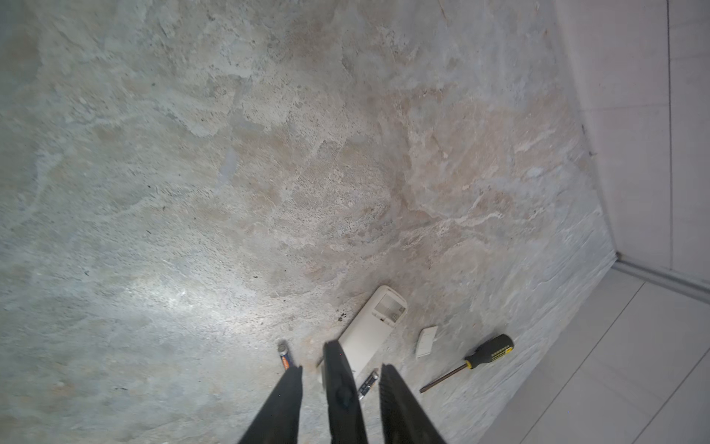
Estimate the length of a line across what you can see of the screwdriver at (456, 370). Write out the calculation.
Physical size ~ 18.6 cm
Opposite edges: (421, 391), (511, 339)
Size in the image = sqrt((511 - 421)**2 + (391 - 339)**2) = 104 px
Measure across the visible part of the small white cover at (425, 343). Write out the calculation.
Physical size ~ 5.1 cm
Opposite edges: (421, 356), (431, 326)
Size in the image = sqrt((431 - 421)**2 + (356 - 326)**2) = 32 px
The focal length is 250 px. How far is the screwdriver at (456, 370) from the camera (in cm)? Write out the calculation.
Distance = focal length * physical size / size in the image = 250 * 18.6 / 104 = 44.7 cm
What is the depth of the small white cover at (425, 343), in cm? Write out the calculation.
Distance = focal length * physical size / size in the image = 250 * 5.1 / 32 = 39.8 cm
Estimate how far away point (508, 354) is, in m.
0.519
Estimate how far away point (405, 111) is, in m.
0.239
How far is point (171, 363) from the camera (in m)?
0.229
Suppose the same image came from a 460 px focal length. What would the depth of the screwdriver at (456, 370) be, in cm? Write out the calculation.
Distance = focal length * physical size / size in the image = 460 * 18.6 / 104 = 82.3 cm
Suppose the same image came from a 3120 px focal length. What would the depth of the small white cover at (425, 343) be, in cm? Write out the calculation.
Distance = focal length * physical size / size in the image = 3120 * 5.1 / 32 = 497.2 cm
